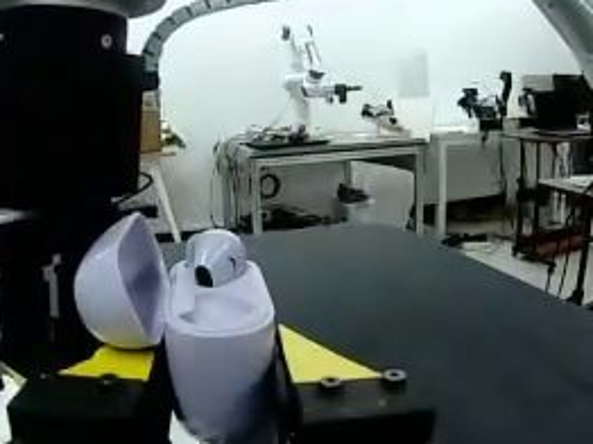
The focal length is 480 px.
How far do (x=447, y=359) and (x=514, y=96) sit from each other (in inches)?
145.39

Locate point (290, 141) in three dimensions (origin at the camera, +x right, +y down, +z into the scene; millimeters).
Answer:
(-26, -398, 2357)

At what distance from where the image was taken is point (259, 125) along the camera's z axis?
120.87 inches

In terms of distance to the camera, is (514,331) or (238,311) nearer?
(238,311)

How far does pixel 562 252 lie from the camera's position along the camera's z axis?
2762 millimetres

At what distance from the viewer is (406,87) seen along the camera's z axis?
9.707ft

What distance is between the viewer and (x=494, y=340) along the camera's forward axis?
0.368m

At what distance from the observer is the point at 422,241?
654 mm

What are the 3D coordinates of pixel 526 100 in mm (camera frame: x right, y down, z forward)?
(1697, -809, 3119)

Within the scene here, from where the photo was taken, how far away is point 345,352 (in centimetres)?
37.4

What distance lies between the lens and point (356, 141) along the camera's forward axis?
2.443 m

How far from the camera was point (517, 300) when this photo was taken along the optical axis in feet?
1.435

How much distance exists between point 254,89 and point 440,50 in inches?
56.84

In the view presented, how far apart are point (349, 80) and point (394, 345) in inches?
117.72

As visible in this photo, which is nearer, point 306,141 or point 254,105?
point 306,141

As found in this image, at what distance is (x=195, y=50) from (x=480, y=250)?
2.280 meters

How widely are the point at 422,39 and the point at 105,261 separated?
3.548m

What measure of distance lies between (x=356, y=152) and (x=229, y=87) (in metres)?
1.085

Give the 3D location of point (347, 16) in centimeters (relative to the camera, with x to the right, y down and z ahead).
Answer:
(38.3, -139.8, 308.6)

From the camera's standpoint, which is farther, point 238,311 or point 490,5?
point 490,5

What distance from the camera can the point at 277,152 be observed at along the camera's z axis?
225.5 centimetres

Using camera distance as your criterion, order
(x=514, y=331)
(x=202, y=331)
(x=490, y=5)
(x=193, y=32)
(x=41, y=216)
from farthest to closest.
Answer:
(x=490, y=5) > (x=193, y=32) > (x=514, y=331) > (x=41, y=216) > (x=202, y=331)

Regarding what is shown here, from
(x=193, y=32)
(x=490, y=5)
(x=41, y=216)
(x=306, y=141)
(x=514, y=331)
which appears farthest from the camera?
(x=490, y=5)
